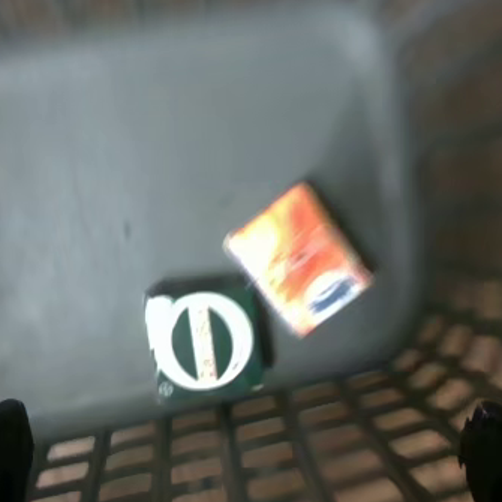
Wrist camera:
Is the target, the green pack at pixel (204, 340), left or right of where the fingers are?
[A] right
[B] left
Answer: [B] left
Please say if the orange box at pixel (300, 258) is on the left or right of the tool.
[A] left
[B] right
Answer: [B] right
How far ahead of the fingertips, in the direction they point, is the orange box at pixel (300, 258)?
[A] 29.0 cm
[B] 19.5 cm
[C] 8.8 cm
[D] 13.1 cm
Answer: [B] 19.5 cm
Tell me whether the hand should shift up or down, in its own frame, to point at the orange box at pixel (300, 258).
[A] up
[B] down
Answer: [B] down
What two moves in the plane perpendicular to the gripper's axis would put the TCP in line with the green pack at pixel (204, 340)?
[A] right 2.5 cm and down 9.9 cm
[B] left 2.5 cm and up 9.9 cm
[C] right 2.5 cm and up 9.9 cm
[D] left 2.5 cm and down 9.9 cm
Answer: [D] left 2.5 cm and down 9.9 cm
